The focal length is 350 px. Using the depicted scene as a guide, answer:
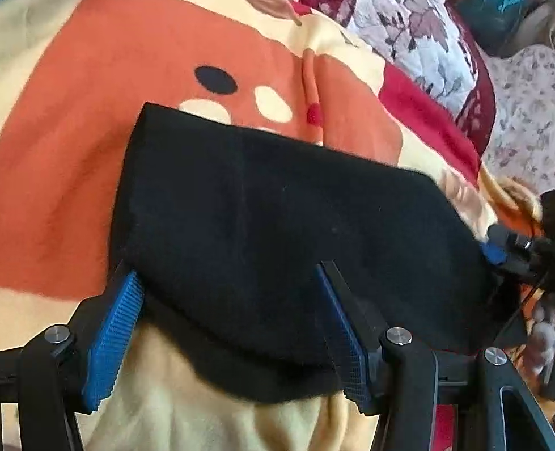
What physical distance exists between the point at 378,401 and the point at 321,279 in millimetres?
50

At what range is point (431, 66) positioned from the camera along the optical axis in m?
0.524

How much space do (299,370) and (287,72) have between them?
0.237 metres

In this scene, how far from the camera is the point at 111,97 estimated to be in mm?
172

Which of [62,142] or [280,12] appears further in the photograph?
[280,12]

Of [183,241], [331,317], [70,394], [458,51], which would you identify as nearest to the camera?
[70,394]

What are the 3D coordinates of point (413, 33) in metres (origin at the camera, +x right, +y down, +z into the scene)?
(0.240, -0.309, 0.488)

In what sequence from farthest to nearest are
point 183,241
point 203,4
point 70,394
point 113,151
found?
point 203,4
point 113,151
point 183,241
point 70,394

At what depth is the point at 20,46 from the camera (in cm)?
13.8

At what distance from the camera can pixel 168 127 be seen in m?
0.163

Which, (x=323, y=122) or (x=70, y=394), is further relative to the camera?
(x=323, y=122)

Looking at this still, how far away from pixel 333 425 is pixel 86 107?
0.732ft

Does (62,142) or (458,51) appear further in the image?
(458,51)

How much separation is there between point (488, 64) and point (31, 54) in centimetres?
109.3

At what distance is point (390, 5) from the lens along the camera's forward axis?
0.463m

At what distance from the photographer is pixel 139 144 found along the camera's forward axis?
0.502 ft

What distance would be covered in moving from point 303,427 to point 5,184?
0.627 ft

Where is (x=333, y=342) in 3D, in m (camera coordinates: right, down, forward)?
(0.017, 0.035, 0.099)

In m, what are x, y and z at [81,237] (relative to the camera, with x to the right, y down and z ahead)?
(-0.089, 0.008, 0.141)

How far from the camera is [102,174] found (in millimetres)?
158

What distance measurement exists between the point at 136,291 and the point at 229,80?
179 mm

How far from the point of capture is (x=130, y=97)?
18.1cm

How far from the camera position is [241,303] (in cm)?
14.4
